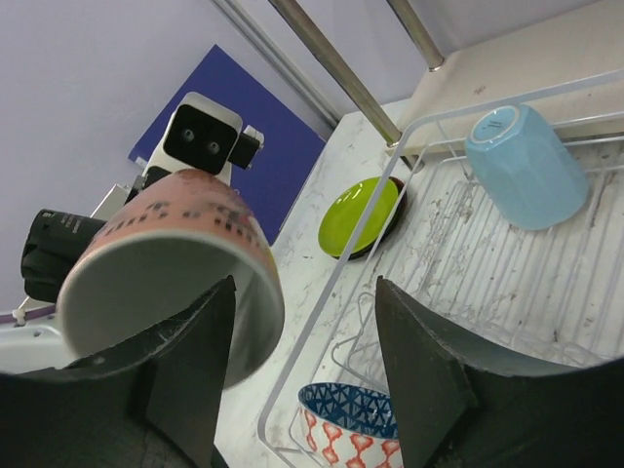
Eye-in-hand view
Can you tell how far the surface at <32, 147> is from the camera?
62.8 centimeters
Work out how far the surface at <135, 280> is from the camera's viewpoint.
13.9 centimeters
Need depth of the surface at <99, 238> from the camera.
11.4 centimeters
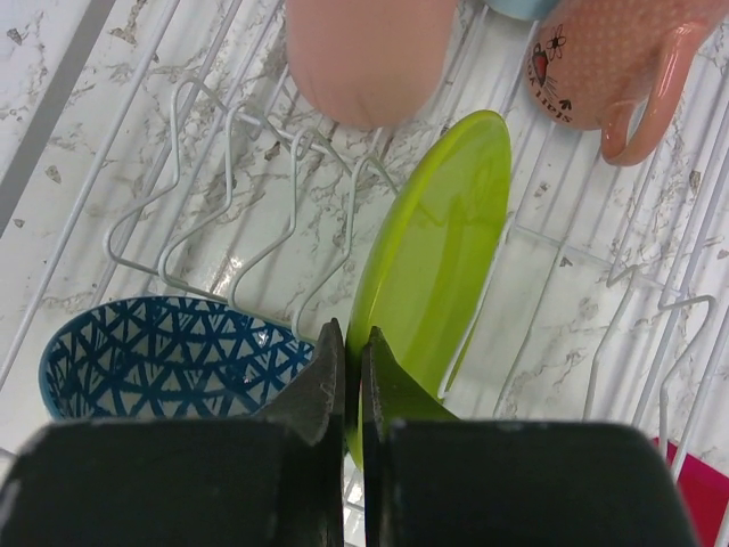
Can you tell how far the surface at <581, 144> is from the camera?
27.1 centimeters
Work out how far the surface at <606, 67> is from the camera's viewpoint.
19.7 centimeters
Need depth of the surface at <82, 148> from the camera.
25.6 centimeters
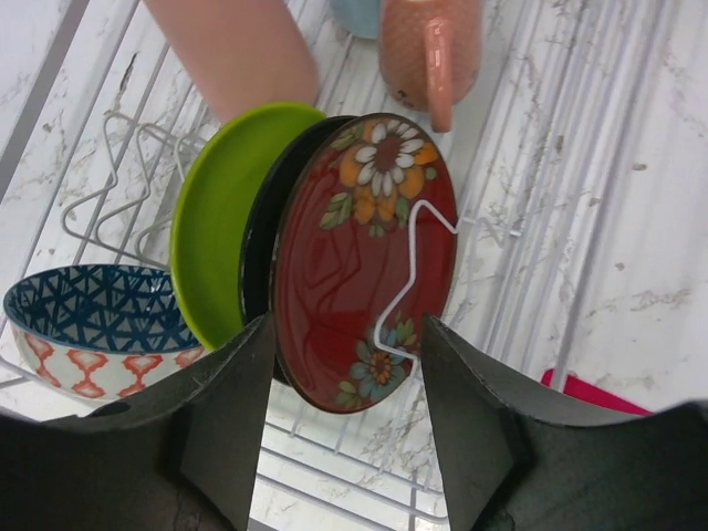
Can you tell how far the surface at <71, 290> is from the camera?
26.6 centimeters
Work out how far the surface at <689, 179> is from the camera's viewpoint.
29.2 centimeters
Need depth of the surface at <582, 200> from the camera.
30.0 centimeters
